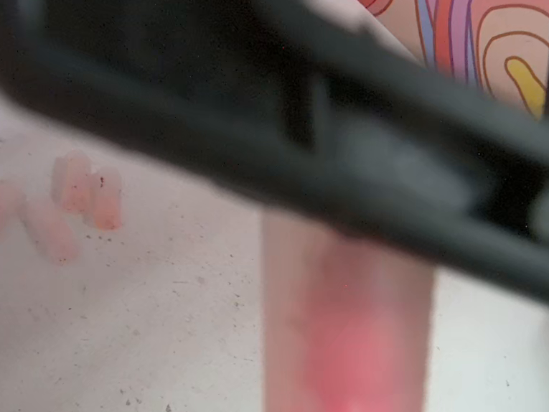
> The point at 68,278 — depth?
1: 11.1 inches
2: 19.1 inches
1: 11.1 inches
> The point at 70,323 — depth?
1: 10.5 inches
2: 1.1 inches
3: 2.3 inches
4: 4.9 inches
1: 10.5 inches
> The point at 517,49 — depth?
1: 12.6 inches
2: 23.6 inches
2: 23.6 inches
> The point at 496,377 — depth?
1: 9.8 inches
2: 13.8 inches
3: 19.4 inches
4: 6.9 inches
2: 13.8 inches
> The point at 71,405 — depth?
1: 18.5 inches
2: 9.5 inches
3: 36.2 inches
2: 9.5 inches
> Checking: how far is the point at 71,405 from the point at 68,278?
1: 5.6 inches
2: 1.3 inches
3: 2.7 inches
3: 2.7 inches
